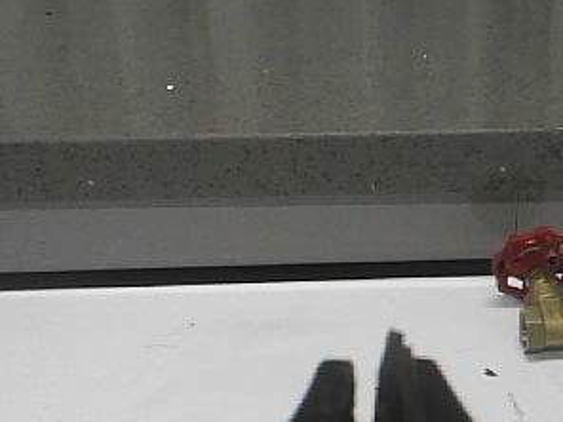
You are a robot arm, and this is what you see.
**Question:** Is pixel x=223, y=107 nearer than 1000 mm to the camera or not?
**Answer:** Yes.

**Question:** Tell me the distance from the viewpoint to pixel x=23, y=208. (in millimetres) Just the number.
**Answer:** 581

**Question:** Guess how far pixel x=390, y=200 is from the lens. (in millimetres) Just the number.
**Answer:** 566

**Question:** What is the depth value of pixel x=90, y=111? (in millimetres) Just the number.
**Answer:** 604

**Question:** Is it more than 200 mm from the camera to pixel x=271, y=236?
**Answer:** Yes.

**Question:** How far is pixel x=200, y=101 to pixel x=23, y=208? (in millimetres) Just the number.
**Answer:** 127

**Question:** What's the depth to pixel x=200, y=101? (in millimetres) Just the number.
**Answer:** 615

